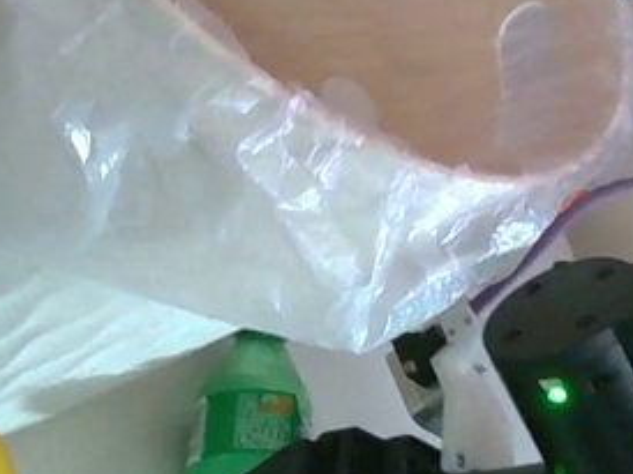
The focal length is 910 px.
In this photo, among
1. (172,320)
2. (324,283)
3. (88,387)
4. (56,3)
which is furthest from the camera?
(88,387)

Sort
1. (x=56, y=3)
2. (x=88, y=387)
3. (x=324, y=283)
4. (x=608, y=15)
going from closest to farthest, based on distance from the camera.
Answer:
(x=56, y=3)
(x=324, y=283)
(x=608, y=15)
(x=88, y=387)

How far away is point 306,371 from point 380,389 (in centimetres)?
5.9

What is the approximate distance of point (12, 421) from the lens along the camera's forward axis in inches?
15.14

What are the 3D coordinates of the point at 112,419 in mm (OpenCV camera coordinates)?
(-97, 87, 462)

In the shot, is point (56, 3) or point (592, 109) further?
point (592, 109)

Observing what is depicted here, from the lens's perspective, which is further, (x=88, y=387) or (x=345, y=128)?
(x=88, y=387)

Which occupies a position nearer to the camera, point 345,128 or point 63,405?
point 345,128

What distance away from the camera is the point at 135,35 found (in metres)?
0.163

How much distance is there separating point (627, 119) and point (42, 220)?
172 millimetres

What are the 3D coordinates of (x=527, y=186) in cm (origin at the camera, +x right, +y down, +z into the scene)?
(5.1, -1.2, 21.7)

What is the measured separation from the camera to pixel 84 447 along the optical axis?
448 mm

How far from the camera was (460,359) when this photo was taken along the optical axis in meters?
0.387

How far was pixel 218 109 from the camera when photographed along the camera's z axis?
17.1 centimetres

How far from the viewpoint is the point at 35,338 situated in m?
0.284

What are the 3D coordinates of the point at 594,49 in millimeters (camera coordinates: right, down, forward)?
(96, -65, 303)

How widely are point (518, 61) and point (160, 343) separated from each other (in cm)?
16.6

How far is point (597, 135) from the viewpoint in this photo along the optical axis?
0.257 metres

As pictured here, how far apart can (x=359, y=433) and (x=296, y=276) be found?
17.2 cm

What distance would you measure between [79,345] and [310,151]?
0.460ft

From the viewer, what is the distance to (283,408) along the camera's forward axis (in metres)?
0.448

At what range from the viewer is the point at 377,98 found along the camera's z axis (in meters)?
0.397
